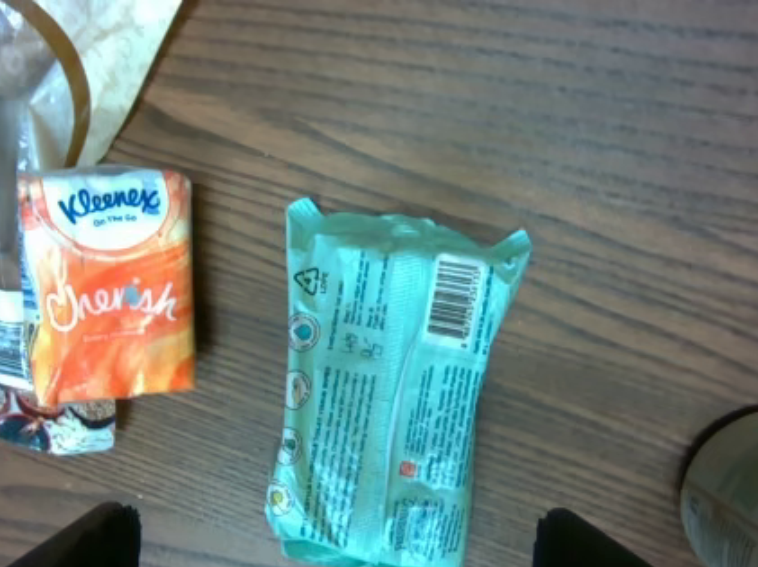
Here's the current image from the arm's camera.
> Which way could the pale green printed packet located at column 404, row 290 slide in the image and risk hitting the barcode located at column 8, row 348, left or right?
left
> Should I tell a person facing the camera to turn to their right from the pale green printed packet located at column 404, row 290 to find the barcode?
yes
